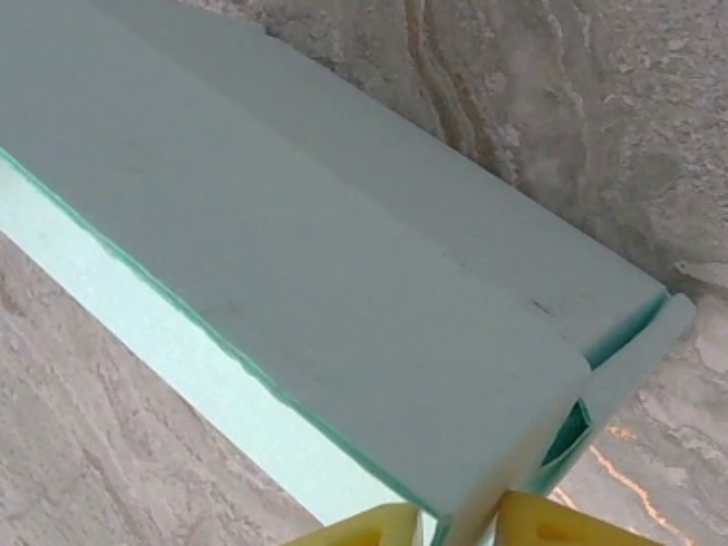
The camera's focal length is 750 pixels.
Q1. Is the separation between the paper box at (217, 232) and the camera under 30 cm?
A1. Yes

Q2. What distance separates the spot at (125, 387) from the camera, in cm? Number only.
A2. 29.1

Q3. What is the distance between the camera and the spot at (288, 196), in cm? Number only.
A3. 12.6

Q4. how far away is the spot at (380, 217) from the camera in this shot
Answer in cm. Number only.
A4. 13.1

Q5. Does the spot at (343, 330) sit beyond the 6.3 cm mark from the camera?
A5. Yes

